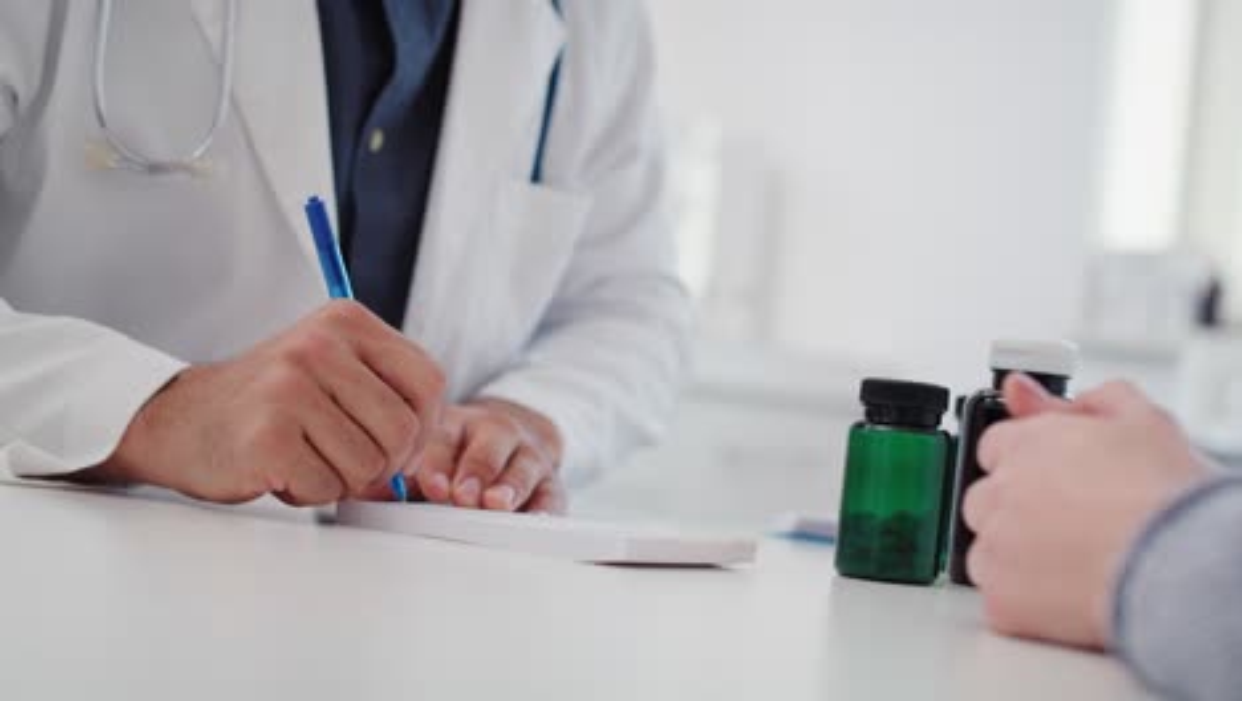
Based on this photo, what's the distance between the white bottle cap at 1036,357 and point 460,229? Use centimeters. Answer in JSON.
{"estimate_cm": 42.8}
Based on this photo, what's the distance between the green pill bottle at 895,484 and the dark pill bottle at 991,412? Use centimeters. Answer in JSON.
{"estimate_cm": 7.4}
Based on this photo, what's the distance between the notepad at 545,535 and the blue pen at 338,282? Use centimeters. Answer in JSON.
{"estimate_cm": 17.3}
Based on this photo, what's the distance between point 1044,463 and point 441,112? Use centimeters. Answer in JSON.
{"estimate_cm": 61.6}
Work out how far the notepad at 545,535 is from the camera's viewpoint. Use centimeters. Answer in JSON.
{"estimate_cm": 99.9}
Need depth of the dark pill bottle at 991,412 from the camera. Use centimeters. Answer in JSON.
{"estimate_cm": 106.3}
